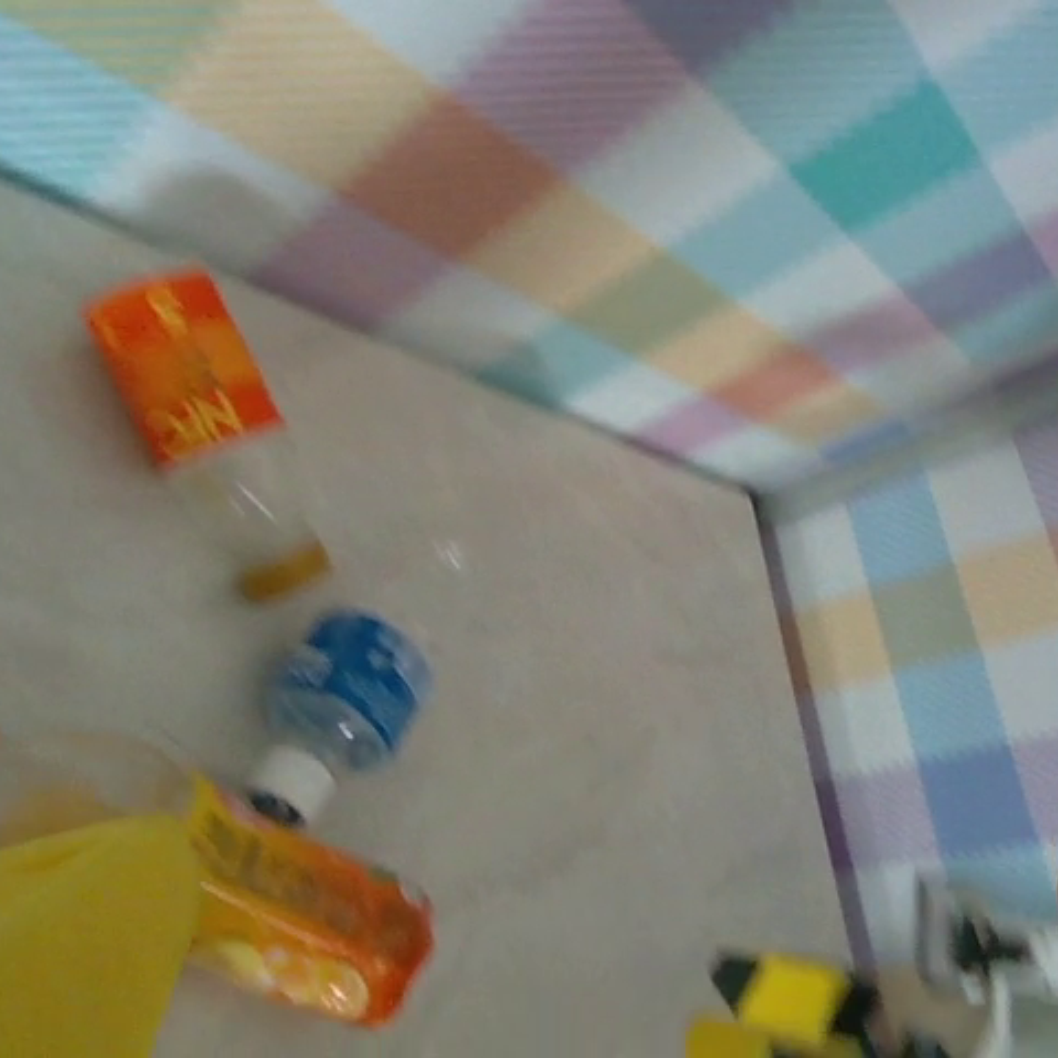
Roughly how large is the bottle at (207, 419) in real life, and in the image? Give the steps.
Real size ~ 14.8 cm
Edge pixels: (141, 281), (290, 591)
Size in the image = sqrt((290 - 141)**2 + (591 - 281)**2) = 344 px
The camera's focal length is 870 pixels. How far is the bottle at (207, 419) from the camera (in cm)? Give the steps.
Depth = focal length * real size / size in the image = 870 * 14.8 / 344 = 37.4 cm
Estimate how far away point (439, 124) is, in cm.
41.9
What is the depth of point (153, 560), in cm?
38.9
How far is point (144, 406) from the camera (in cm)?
37.5
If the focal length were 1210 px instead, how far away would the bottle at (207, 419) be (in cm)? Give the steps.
Depth = focal length * real size / size in the image = 1210 * 14.8 / 344 = 52.1 cm
